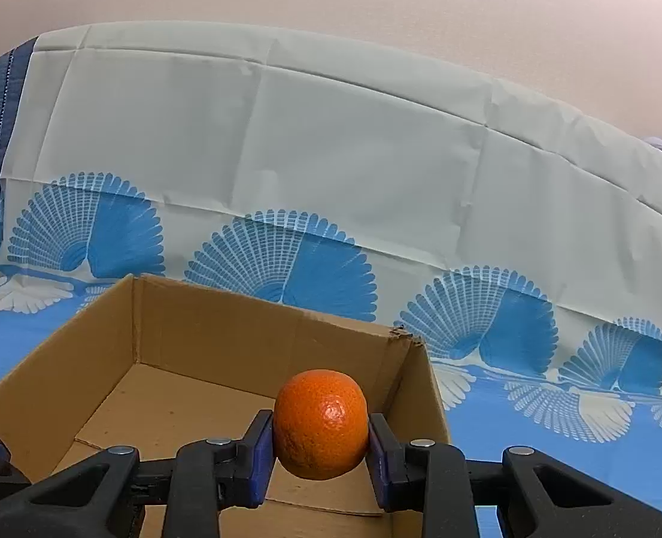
Question: How far away does the spot at column 48, row 136 sit from the point where this was shot?
[a] 22 inches
[b] 3 inches
[c] 5 inches
[d] 11 inches
Answer: a

Question: Please tell me the depth of the spot at column 618, row 291 as seen from the camera.
[a] 43 inches
[b] 14 inches
[c] 25 inches
Answer: c

Question: In this picture, how far from the camera is the spot at column 345, row 296?
[a] 14 inches
[b] 24 inches
Answer: b

Question: Tell me how far into the scene the spot at column 120, row 132 sits, measured from the camera.
[a] 23 inches
[b] 39 inches
[c] 13 inches
Answer: a

Question: Please identify which of the spot at column 90, row 211 and the spot at column 278, row 378 is nearest the camera.
[a] the spot at column 90, row 211
[b] the spot at column 278, row 378
Answer: b

